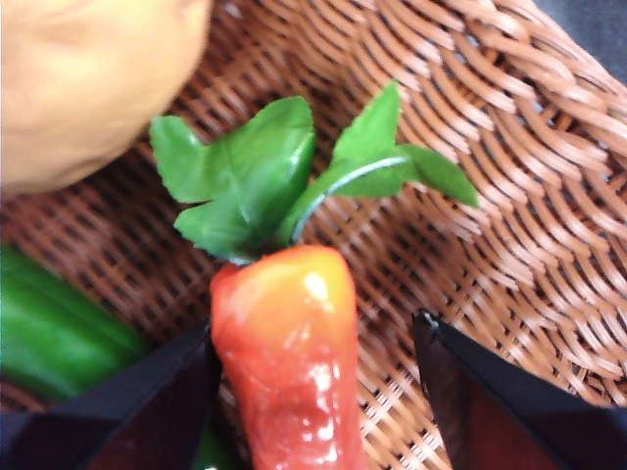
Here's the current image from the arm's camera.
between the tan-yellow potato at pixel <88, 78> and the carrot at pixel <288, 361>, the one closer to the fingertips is the carrot.
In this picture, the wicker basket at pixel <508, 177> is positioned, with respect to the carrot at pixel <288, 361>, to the right.
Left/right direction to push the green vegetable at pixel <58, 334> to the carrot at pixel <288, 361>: right.
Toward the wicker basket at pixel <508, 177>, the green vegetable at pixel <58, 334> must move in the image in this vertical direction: up.
